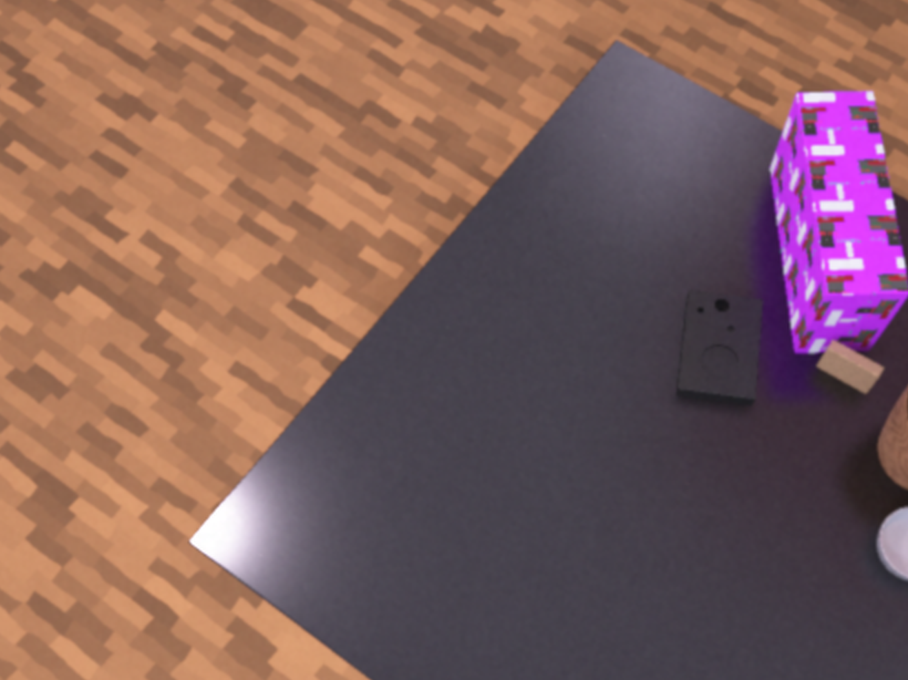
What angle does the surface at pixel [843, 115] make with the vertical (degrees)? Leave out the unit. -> 90
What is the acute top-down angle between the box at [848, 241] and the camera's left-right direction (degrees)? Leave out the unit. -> 90
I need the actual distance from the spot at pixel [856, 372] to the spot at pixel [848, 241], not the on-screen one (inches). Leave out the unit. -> 5.1
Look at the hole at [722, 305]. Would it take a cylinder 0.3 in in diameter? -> Yep
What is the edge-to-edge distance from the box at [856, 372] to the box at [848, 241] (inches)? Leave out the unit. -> 0.2
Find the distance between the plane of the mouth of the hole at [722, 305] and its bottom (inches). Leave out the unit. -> 0.5
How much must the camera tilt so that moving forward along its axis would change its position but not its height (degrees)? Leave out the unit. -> 64
